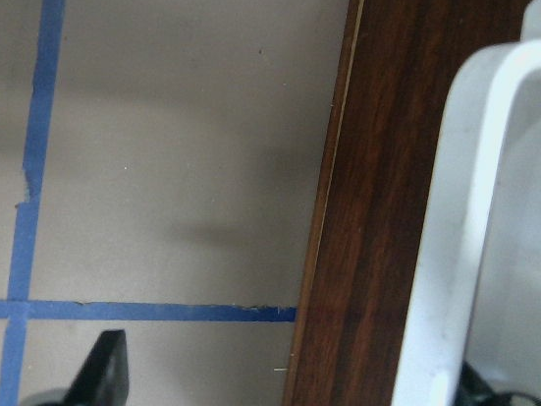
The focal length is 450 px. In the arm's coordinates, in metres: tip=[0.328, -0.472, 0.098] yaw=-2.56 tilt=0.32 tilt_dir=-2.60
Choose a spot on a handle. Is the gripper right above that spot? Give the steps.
Handle: pixel (448, 230)
Where the gripper would land: (193, 256)
Gap right in the picture ≈ 0.030 m
Gap up in the picture ≈ 0.047 m
Picture right, in the arm's axes = (cos(yaw), sin(yaw)) = (cos(-2.56), sin(-2.56)) = (-0.836, -0.549)
Picture up, in the arm's axes = (-sin(yaw), cos(yaw)) = (0.549, -0.836)
Move = gap right × picture right + gap up × picture up = 0.030 × (-0.836, -0.549) + 0.047 × (0.549, -0.836) = (0.001, -0.056) m
Target = tip + move = (0.328, -0.472) + (0.001, -0.056) = (0.329, -0.528) m
Distance to move = √(0.001² + (-0.056)²) = 0.056 m
Lined up (within 0.02 m)? 0.056 ≥ 0.02, so no
